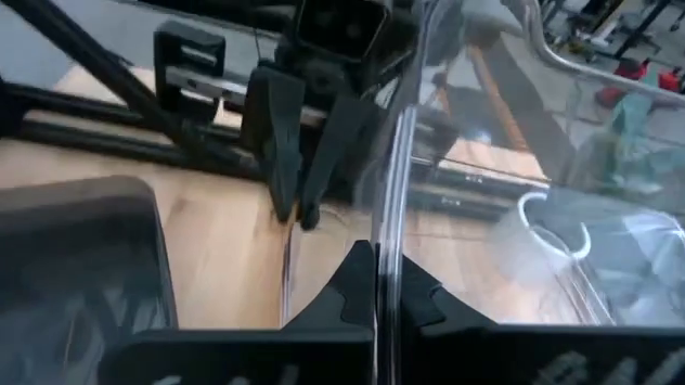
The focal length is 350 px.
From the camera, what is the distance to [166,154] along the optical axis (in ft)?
1.317

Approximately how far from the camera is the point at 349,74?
20.1cm

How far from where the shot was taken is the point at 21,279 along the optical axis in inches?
10.52

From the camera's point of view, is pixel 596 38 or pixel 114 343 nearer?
pixel 114 343

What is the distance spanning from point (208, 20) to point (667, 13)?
4.975 metres

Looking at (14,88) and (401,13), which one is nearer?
(401,13)

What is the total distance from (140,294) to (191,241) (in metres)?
0.076

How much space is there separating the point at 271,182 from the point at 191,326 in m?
0.216

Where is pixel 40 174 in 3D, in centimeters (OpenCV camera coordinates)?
(-30.9, -1.9, 35.5)

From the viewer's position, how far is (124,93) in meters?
0.336

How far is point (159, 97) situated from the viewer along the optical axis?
0.203m

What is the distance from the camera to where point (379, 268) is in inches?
3.37

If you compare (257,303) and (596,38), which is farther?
(596,38)

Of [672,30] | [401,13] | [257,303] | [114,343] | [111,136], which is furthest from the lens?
[672,30]

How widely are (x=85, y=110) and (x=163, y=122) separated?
0.377 feet

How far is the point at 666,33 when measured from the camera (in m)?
3.595

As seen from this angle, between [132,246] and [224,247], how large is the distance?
88 millimetres

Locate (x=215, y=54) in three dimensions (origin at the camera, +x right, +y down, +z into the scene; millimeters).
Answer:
(-71, -77, 194)

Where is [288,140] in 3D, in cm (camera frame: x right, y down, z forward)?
(-2.6, -2.5, 16.9)

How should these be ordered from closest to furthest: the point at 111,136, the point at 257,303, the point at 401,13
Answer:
the point at 401,13 < the point at 257,303 < the point at 111,136

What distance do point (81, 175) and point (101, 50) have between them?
134mm

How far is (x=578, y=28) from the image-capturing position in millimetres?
3760

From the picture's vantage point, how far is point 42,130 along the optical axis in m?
0.371
